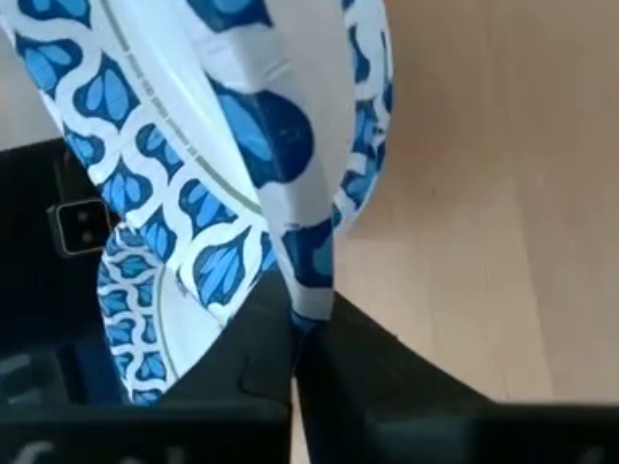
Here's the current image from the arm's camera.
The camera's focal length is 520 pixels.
Question: Identify whichever of point 447,166 and point 398,372 lies farther from the camera.
Answer: point 447,166

Question: Identify whichever of point 318,239 and point 506,10 lies farther from the camera.
Answer: point 506,10

Question: Identify whichever of point 397,256 and point 358,451 lies farther from the camera.
Answer: point 397,256

